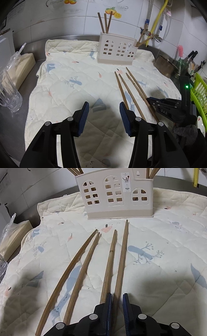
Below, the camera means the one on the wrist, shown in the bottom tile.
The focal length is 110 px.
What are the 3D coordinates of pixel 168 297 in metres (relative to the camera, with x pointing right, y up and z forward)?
(0.077, -0.052, 0.102)

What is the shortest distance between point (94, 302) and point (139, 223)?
7.93 inches

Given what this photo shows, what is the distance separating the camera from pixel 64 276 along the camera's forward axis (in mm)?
165

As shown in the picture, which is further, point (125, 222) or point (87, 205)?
point (87, 205)

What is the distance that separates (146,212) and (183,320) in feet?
0.842

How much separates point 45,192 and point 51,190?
0.127ft

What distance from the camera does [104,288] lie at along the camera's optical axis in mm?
131

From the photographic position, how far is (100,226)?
268 mm

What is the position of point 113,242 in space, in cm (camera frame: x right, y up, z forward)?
(1.9, 1.8, 19.9)

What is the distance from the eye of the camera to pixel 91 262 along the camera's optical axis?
176 millimetres

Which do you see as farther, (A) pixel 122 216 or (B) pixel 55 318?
(A) pixel 122 216

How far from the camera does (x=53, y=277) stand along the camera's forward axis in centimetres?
17.6

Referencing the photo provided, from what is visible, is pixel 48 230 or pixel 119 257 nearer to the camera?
pixel 119 257

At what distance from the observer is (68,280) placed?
160 millimetres

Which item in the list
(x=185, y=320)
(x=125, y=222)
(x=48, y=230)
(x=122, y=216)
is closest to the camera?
(x=185, y=320)

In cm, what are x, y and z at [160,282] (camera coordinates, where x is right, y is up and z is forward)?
(7.3, -3.7, 12.1)

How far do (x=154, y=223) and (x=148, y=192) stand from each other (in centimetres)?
8.4

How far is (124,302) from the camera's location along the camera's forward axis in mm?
101

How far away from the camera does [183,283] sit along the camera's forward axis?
0.109 m

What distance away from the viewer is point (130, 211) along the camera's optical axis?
10.45 inches

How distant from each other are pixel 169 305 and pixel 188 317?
0.100 ft

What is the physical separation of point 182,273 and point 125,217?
20.5cm

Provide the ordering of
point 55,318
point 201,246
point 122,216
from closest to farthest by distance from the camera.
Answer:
1. point 55,318
2. point 201,246
3. point 122,216
